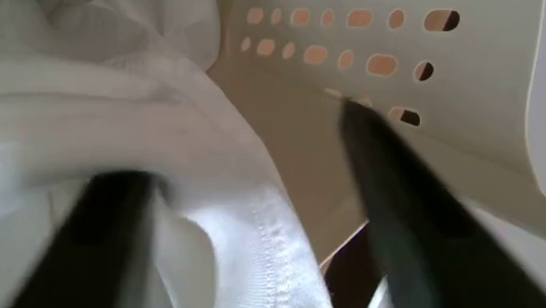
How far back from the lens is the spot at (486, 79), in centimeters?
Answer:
26.4
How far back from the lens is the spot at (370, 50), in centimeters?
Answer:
40.8
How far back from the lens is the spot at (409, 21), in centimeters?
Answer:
36.5
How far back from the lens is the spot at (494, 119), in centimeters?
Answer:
26.5
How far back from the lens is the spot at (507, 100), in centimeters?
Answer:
25.4
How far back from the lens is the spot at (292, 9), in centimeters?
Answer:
43.8
